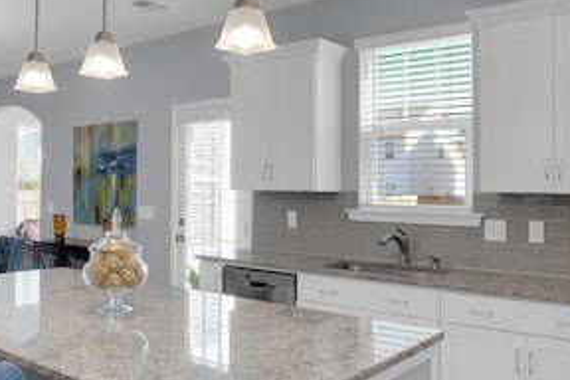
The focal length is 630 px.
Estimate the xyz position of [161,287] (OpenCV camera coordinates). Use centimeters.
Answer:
(-58, 45, 287)

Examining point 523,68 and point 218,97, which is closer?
point 523,68

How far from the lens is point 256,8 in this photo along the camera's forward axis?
83.2 inches

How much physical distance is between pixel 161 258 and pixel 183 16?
2072 millimetres

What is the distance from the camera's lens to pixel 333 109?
4.23m

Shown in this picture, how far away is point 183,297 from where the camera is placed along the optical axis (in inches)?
103

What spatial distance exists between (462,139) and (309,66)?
1.06 meters

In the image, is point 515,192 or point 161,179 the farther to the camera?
point 161,179

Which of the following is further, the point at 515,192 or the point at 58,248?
the point at 58,248

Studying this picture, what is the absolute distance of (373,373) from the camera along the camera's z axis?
1.64m

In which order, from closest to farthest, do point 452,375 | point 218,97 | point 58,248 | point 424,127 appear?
point 452,375 → point 424,127 → point 218,97 → point 58,248

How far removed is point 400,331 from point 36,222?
769 cm

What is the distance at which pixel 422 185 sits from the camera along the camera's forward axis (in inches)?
157

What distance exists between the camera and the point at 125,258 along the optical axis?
2206mm

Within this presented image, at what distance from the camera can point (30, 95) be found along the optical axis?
6.97m

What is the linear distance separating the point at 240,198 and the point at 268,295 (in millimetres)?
1256

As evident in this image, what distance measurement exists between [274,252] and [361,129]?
1109mm

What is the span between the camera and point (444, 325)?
10.6 ft

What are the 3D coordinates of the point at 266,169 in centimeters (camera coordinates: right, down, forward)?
(-14, -14, 431)

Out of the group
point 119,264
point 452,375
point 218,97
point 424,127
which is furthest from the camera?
point 218,97

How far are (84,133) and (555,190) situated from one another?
15.1 ft

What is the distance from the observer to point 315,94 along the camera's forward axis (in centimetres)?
408

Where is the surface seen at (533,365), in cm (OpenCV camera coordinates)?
(113, 80, 298)
